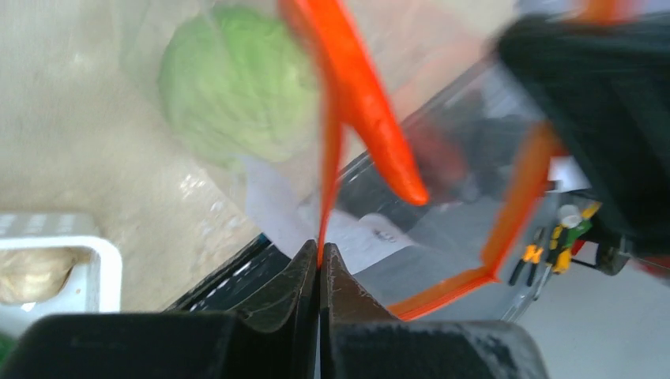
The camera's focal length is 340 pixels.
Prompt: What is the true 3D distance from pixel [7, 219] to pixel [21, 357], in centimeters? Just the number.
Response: 25.6

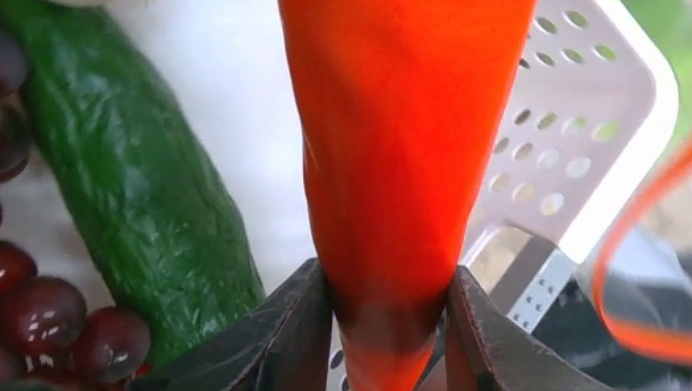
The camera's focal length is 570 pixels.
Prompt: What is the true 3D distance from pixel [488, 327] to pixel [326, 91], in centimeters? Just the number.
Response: 4.8

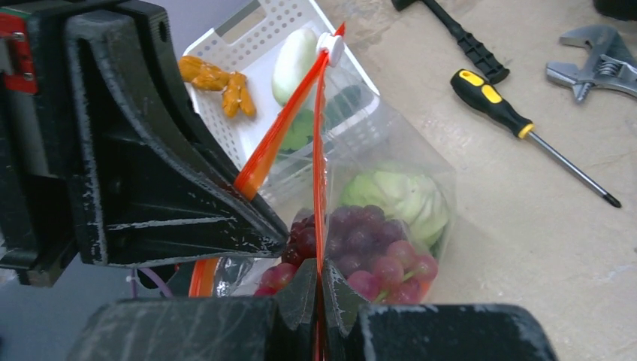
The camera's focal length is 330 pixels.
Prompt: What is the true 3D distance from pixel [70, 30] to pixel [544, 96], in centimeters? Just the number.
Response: 39.7

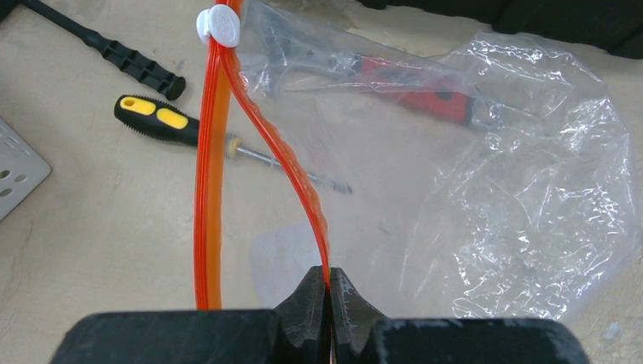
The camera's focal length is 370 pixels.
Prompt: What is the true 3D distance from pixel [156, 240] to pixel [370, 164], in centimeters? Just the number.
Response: 18.4

